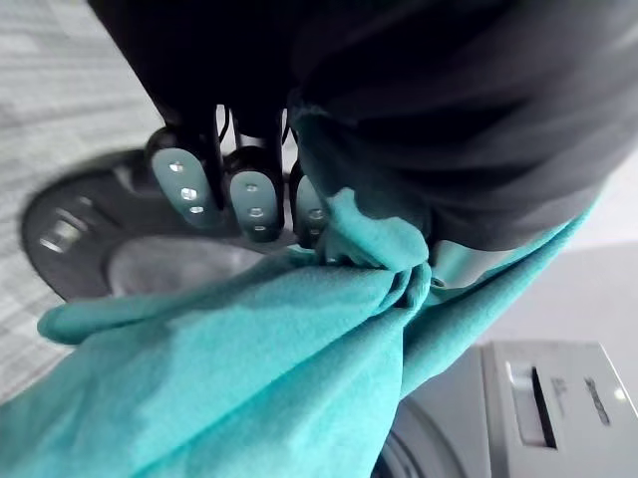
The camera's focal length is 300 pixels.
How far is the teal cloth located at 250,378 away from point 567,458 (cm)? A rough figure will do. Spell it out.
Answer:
thirty-three centimetres
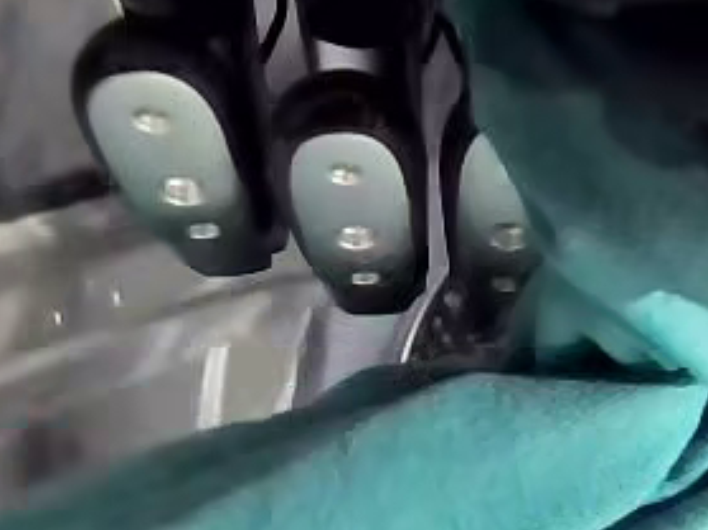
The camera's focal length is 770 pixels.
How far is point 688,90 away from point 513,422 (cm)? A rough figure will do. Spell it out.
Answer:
four centimetres
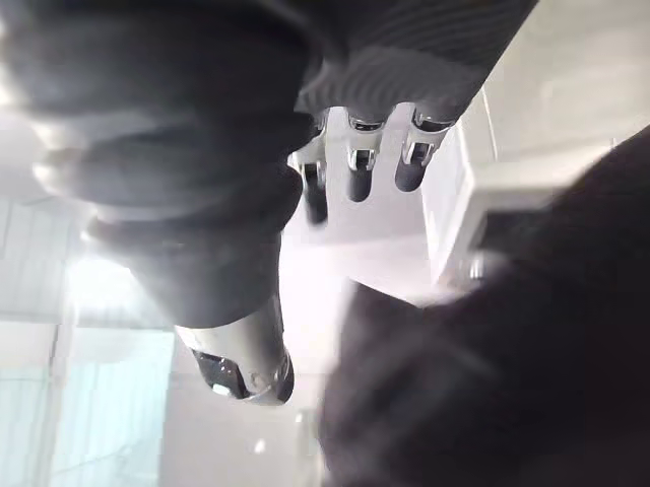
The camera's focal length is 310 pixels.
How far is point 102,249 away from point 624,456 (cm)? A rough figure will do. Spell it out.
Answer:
twelve centimetres
